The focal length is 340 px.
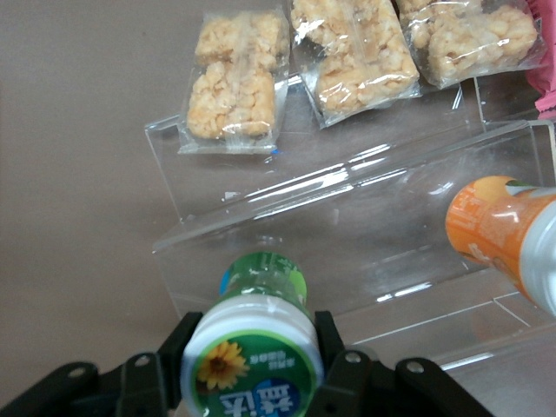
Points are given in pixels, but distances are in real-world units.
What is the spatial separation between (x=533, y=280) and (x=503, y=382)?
9.89 inches

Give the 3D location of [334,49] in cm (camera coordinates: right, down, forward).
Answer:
(3.6, -11.0, 22.9)

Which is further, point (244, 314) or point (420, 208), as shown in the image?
point (420, 208)

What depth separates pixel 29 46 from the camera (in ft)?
0.879

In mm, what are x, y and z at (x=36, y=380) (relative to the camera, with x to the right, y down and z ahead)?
(-230, 161, 312)

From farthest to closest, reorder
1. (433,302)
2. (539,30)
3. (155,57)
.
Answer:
(433,302), (155,57), (539,30)

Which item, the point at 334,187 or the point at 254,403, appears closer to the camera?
the point at 254,403

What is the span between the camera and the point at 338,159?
276 millimetres

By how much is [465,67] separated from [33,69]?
326mm

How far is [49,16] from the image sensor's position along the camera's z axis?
26.4 cm

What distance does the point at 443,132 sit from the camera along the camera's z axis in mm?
270

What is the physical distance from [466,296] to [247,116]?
242mm

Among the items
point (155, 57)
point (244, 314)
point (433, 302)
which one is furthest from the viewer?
point (433, 302)

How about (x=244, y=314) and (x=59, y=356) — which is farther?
(x=59, y=356)

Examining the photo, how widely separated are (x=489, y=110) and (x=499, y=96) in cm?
1.3

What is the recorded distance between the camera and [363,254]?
0.288 meters

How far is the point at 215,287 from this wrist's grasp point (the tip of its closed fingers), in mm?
147

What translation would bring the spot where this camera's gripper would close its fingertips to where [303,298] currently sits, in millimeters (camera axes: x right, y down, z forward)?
(21, -5, 25)

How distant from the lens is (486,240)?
15.4 centimetres

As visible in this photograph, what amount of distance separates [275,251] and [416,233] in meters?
0.121

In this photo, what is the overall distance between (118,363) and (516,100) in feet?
1.346

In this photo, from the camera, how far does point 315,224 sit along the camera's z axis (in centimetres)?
28.5

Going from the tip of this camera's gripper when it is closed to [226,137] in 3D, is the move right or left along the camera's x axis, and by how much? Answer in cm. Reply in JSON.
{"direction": "left", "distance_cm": 2.7}

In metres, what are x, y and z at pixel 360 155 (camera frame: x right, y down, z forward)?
(0.064, -0.044, 0.275)

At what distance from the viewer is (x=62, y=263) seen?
0.295m

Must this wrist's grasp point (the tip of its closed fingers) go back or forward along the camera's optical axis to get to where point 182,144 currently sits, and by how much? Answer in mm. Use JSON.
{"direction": "forward", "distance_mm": 71}

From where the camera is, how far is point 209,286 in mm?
293
